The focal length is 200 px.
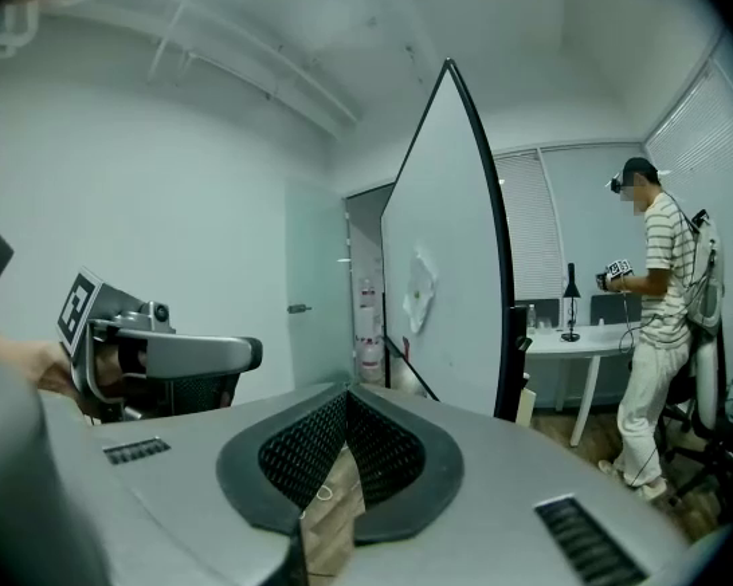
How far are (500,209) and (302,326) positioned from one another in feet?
5.818

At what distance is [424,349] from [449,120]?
2.177 ft

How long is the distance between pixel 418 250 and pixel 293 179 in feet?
5.500

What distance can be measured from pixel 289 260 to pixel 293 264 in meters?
0.054

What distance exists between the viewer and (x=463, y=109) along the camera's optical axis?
296 mm

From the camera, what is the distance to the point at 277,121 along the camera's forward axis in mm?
1533

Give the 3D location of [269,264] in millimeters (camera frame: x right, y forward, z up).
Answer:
(-793, 1537, 226)

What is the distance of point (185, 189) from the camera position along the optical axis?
966 millimetres

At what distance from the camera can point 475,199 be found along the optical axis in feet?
1.116

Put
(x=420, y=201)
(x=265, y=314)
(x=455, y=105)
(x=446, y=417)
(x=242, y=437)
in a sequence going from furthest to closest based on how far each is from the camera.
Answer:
(x=265, y=314) → (x=420, y=201) → (x=455, y=105) → (x=446, y=417) → (x=242, y=437)

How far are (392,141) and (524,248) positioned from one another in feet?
5.546

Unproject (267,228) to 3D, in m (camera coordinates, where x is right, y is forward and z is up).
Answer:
(-0.818, 1.523, 0.533)

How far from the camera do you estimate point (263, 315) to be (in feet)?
4.872

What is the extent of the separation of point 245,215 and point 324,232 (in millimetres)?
861

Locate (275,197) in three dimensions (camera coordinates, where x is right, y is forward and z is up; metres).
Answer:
(-0.794, 1.578, 0.841)

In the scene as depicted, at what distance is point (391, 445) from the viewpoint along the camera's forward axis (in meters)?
0.078

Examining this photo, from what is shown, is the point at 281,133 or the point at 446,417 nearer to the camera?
the point at 446,417

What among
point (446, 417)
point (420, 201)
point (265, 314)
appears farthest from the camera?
point (265, 314)

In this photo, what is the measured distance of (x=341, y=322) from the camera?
2.239 meters

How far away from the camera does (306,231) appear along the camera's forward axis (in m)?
1.863

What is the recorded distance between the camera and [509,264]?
283mm

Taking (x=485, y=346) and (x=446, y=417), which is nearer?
(x=446, y=417)

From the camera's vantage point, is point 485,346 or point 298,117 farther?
point 298,117
